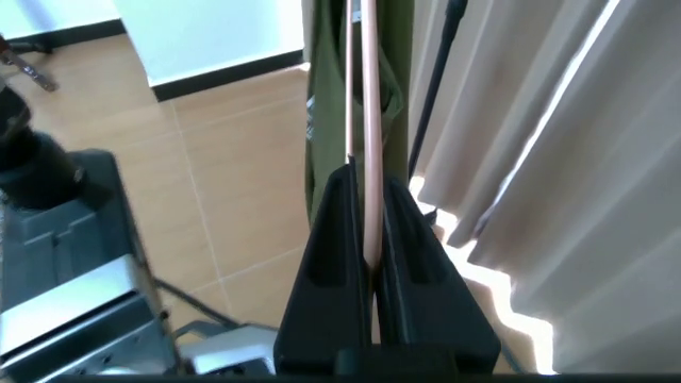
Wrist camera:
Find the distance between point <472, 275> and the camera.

around 107.5 cm

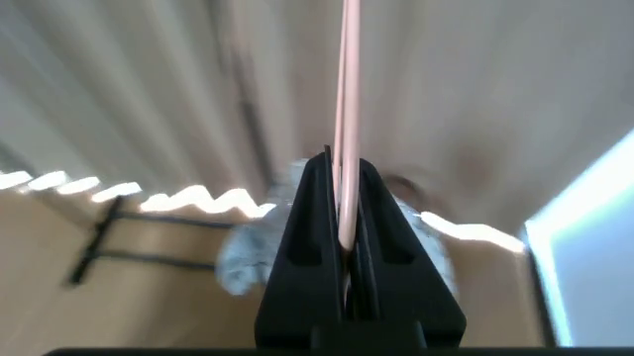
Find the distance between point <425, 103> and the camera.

around 74.8 cm

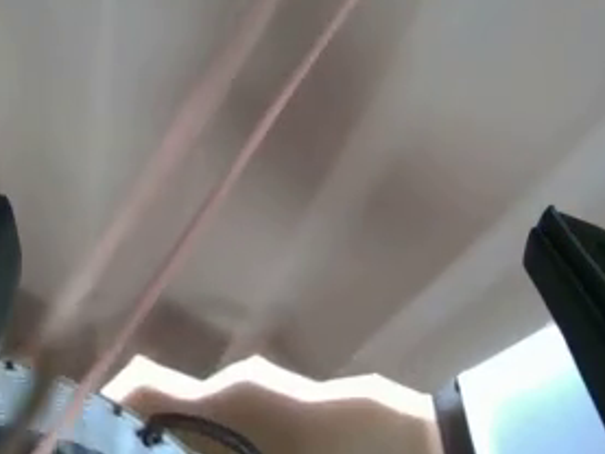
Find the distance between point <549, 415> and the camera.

around 97.9 cm

